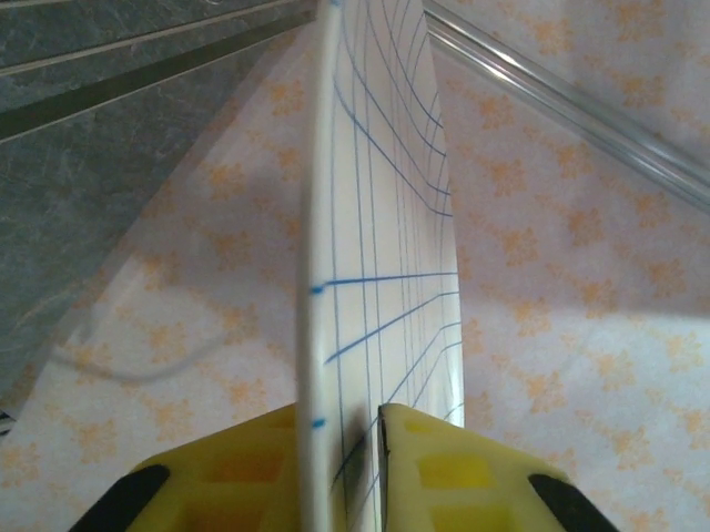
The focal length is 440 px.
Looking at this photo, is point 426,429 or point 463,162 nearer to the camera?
point 426,429

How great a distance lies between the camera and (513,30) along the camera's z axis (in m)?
0.55

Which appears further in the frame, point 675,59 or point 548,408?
point 548,408

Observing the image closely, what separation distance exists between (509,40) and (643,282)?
36.1cm

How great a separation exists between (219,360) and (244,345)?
3.7 centimetres

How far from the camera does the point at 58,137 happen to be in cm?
33.8

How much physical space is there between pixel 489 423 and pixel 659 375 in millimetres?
228

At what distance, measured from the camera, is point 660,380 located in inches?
21.67

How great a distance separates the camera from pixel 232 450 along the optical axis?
0.237 feet

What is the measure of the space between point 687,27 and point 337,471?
0.55 meters

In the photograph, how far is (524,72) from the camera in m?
0.57

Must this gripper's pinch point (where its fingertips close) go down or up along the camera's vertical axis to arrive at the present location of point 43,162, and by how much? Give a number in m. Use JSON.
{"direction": "up", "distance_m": 0.117}

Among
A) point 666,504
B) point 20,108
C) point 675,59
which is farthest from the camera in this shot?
point 666,504

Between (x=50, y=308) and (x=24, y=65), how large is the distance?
0.27 meters

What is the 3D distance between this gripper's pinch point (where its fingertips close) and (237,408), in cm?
49.1

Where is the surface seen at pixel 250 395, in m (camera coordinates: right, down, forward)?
(-0.124, 0.160, 0.544)

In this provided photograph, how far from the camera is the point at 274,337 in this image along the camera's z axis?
0.55m

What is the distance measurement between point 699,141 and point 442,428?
635mm

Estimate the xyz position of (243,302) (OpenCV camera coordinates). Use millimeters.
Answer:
(-136, 45, 559)

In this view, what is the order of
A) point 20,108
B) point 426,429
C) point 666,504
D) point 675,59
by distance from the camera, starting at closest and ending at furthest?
point 426,429 < point 20,108 < point 675,59 < point 666,504

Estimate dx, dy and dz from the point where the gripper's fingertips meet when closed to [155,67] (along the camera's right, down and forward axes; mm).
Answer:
(-108, -145, 145)

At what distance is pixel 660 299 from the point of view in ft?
1.85

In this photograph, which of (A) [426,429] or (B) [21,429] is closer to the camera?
(A) [426,429]

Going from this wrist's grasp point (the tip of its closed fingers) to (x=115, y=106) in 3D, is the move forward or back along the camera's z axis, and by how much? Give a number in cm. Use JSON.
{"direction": "forward", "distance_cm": 27.9}

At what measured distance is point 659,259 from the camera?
57.1 centimetres

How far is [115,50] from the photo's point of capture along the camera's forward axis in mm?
336

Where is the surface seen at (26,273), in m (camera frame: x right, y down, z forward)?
(-0.295, 0.006, 0.394)
